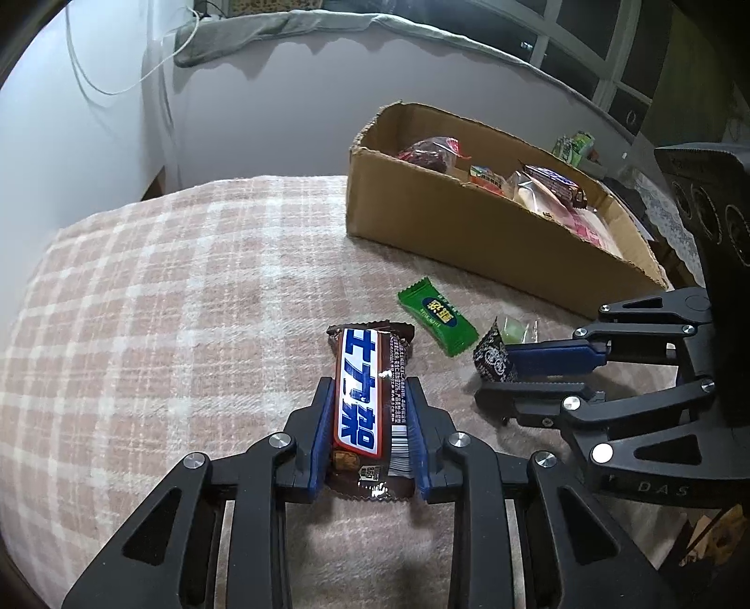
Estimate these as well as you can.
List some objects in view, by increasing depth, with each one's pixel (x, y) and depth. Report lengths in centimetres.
1. dark snack bar: [370, 459], 9.8 cm
2. green snack bag: [453, 333], 15.1 cm
3. cardboard box: [449, 219], 15.7 cm
4. clear red snack package: [440, 154], 18.1 cm
5. dark snack bar: [568, 193], 19.0 cm
6. small red snack packet: [484, 177], 24.0 cm
7. green snack bag: [582, 143], 60.9 cm

